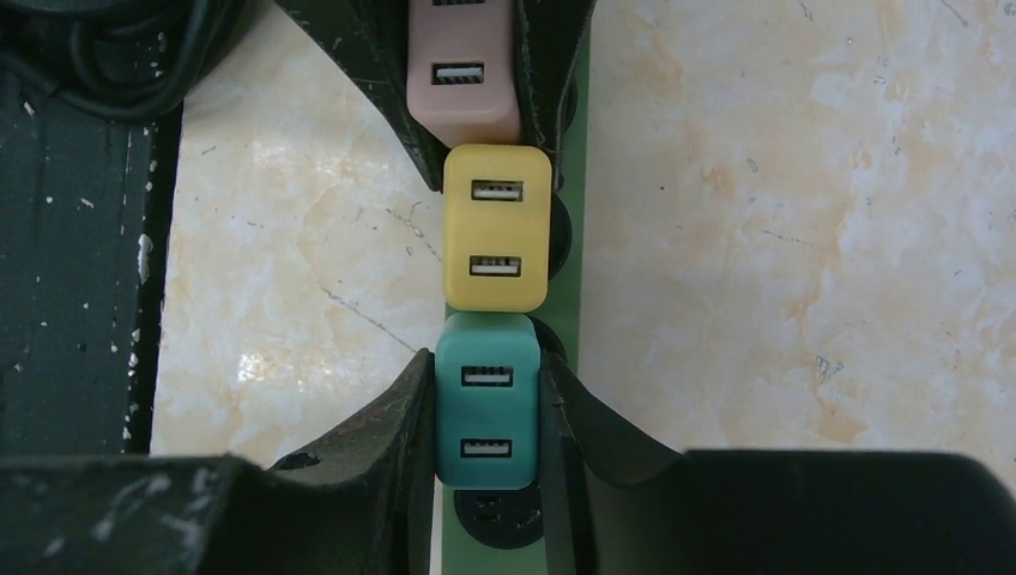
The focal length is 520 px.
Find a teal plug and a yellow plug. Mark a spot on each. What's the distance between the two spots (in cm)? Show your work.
Teal plug: pixel (488, 347), depth ≈ 12.3 cm
Yellow plug: pixel (499, 176), depth ≈ 12.1 cm
Offset in the image plane ≈ 4.0 cm
Depth offset = 12.3 - 12.1 = 0.2 cm
Distance = √(offset in the image plane² + depth offset²) = √(4.0² + 0.2²) = 4.0 cm
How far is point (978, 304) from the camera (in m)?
0.208
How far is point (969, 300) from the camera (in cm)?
20.8
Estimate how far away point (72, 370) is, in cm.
20.1
